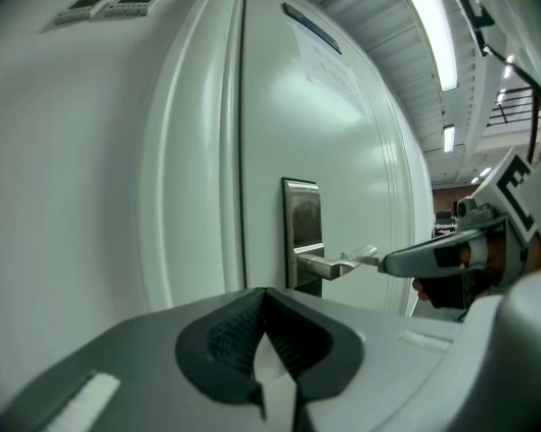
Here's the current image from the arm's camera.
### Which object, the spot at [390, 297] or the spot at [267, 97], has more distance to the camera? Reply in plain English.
That's the spot at [390, 297].

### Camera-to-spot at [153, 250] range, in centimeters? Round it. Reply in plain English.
Its depth is about 11cm.

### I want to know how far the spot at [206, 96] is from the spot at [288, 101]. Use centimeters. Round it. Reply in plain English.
Looks like 15cm.

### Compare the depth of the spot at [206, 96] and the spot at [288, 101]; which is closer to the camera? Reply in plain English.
The nearer one is the spot at [206, 96].

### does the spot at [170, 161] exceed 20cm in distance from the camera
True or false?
false

